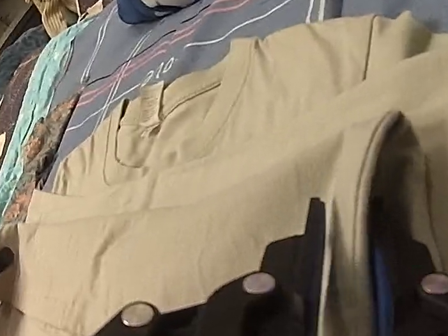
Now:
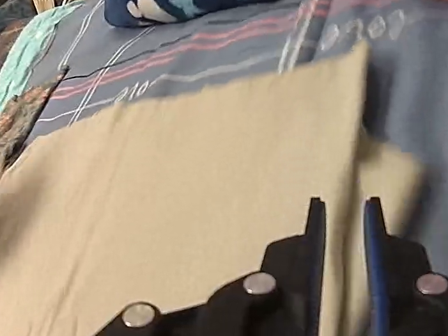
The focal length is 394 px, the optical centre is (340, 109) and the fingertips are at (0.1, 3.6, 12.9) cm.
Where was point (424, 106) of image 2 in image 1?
out of view
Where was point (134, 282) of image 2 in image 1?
[165, 269]
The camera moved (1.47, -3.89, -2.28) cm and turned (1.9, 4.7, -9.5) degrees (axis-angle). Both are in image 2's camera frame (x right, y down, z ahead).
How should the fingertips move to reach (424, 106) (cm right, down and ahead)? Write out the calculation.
Same point in image 1: out of view, so can't triangulate
Depth ≈ 20.5 cm
Right of the camera = (x - centre x) × depth / focal length = (424 - 340) × 20.5 / 394 = 4.4 cm
Down from the camera = (y - centre y) × depth / focal length = (106 - 109) × 20.5 / 394 = -0.2 cm
Offset = (right, down, depth) - fingertips = (4.4, -0.2, 20.5) - (0.1, 3.6, 12.9) = (4.3, -3.8, 7.6) cm
Between the fingers? no
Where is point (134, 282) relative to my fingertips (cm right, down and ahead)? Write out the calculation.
Same point in image 1: (165, 269)
Lens distortion: too large to triangulate
Depth ≈ 19.6 cm
Right of the camera ≈ -12.3 cm
Down from the camera ≈ 10.4 cm
Offset = (right, down, depth) - fingertips = (-12.3, 10.4, 19.6) - (0.1, 3.6, 12.9) = (-12.4, 6.8, 6.7) cm
Between the fingers? no
